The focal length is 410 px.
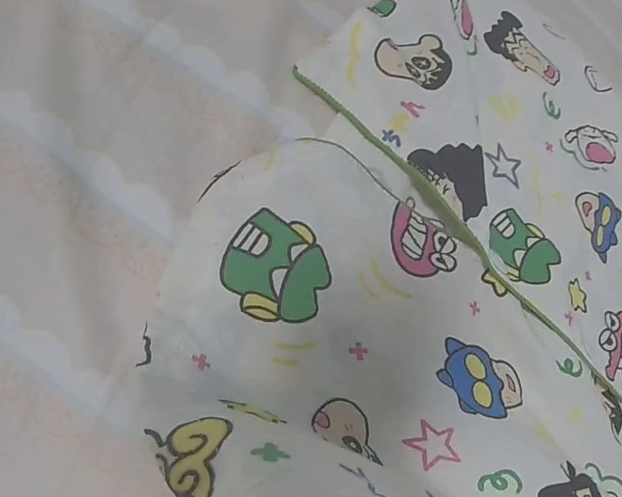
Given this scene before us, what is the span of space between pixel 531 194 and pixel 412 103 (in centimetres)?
9.3

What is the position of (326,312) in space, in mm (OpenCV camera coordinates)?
(6, 26, 172)

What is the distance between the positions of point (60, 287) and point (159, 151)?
75 millimetres

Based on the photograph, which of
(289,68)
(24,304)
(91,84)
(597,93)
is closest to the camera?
(24,304)

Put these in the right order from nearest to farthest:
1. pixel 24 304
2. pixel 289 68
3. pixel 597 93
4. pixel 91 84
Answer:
pixel 24 304 < pixel 91 84 < pixel 289 68 < pixel 597 93

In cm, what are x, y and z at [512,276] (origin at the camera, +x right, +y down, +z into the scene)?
(11.0, 1.2, 21.4)

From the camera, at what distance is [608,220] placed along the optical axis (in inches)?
10.07

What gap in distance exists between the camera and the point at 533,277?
0.710ft

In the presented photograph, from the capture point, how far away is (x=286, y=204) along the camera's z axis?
0.180 meters

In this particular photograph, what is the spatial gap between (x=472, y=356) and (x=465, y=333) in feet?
0.039

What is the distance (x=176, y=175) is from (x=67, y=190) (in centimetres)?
4.9

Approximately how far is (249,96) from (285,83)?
0.020 meters

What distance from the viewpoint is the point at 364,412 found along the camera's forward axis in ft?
0.542

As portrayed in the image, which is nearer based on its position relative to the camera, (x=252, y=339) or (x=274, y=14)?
(x=252, y=339)

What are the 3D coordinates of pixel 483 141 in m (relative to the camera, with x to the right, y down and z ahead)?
(0.101, -0.068, 0.240)

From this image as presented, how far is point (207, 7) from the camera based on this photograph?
0.218 metres

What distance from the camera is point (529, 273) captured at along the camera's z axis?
217mm

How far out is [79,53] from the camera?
0.630 feet

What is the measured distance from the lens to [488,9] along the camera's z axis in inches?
10.61

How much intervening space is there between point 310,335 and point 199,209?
73mm

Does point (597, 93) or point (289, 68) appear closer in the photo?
point (289, 68)

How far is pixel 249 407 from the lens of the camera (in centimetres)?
15.0

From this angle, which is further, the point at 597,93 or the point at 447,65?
the point at 597,93
